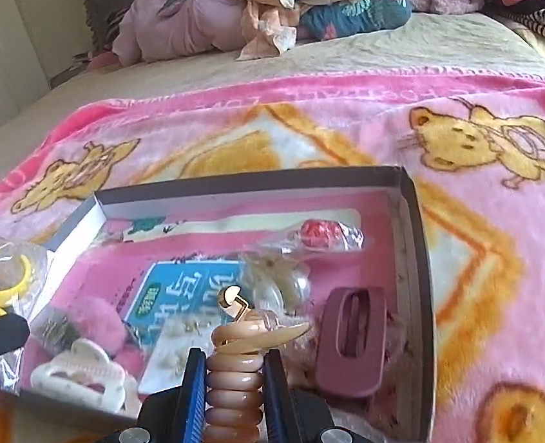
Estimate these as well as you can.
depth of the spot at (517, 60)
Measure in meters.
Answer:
0.67 m, roughly.
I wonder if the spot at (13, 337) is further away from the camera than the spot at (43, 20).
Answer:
no
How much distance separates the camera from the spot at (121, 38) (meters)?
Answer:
Close to 1.51 m.
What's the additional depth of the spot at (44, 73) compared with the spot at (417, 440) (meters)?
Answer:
By about 2.38 m.
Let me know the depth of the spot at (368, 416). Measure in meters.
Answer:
About 0.16 m from the camera.
